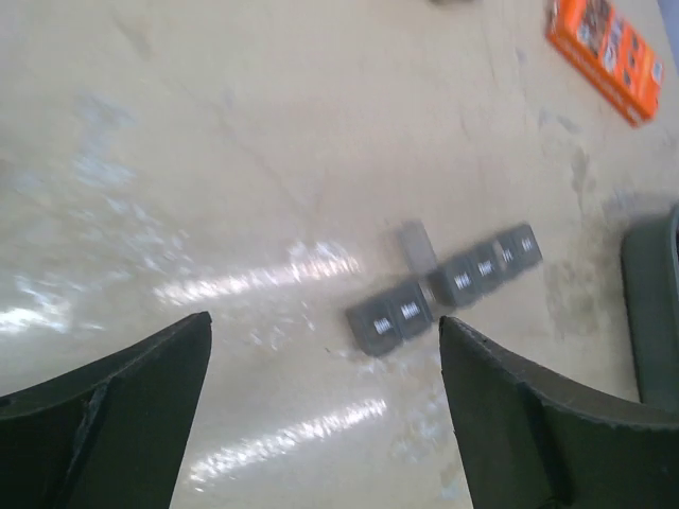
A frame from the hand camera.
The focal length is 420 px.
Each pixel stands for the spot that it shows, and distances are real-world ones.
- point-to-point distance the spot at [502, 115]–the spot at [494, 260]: 167 millimeters
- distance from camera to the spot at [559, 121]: 461 millimeters
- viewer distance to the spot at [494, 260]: 352 millimeters
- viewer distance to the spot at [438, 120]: 382 millimeters
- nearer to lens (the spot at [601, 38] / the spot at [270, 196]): the spot at [270, 196]
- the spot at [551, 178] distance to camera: 437 millimeters
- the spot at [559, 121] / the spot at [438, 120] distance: 175 millimeters
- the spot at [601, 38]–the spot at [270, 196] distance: 451 millimeters
